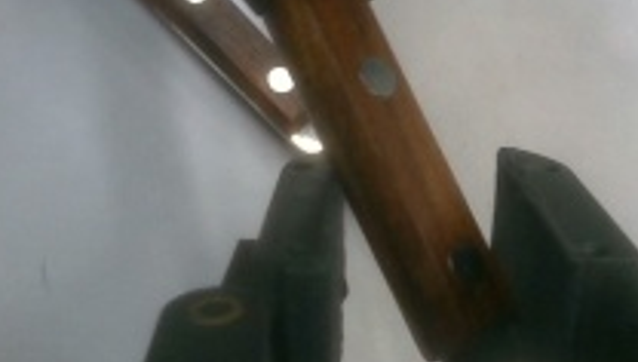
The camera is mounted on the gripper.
Of the two, the spot at pixel (455, 157) and the spot at pixel (32, 185), the farther is the spot at pixel (455, 157).
Between the spot at pixel (587, 69) and the spot at pixel (394, 191), the one more in the foreground is the spot at pixel (394, 191).
Looking through the camera, the spot at pixel (470, 286) is about 8cm away.
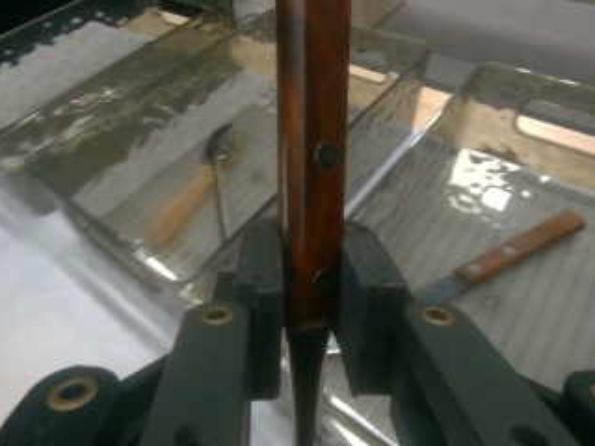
Of the two, the dark wooden-handled knife located at (309, 140) and the spot at pixel (532, 86), the farther is the spot at pixel (532, 86).
Between the spot at pixel (471, 223) and the spot at pixel (315, 318), the one more in the foreground is the spot at pixel (315, 318).
Looking through the camera, the spot at pixel (198, 149) is about 36cm away.
